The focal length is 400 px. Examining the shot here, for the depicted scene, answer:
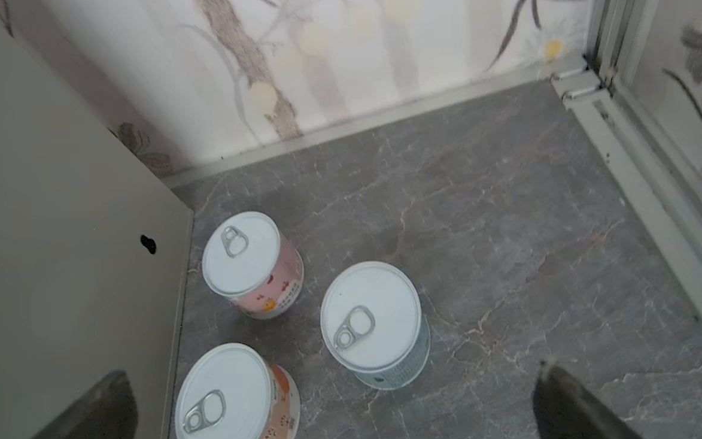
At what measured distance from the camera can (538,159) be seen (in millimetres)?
399

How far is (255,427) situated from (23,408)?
141mm

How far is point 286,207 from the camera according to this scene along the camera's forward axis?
453mm

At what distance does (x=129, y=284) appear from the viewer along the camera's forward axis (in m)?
0.36

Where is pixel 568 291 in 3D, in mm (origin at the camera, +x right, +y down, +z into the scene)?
(172, 51, 341)

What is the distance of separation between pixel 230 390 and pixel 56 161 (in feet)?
0.69

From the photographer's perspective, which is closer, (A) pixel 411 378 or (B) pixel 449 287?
(A) pixel 411 378

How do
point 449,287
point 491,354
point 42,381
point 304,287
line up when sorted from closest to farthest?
point 42,381 → point 491,354 → point 449,287 → point 304,287

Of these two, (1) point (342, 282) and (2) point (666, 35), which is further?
(2) point (666, 35)

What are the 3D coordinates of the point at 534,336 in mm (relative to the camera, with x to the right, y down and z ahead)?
(140, 81, 332)

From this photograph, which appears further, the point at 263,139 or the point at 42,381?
the point at 263,139

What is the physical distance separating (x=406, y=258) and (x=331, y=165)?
0.14m

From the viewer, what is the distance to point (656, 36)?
0.39 metres

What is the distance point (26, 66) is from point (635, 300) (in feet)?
1.61

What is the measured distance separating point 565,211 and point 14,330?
0.42m

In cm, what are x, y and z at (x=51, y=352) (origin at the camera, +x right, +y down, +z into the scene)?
(-19.9, 8.1, 27.4)

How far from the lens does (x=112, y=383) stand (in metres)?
0.09

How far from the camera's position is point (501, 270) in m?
0.36

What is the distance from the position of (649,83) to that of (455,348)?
339mm

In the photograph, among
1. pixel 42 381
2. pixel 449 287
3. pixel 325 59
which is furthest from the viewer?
pixel 325 59

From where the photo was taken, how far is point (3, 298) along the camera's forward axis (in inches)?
9.70

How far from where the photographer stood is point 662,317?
0.32 metres

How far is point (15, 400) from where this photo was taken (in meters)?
0.25
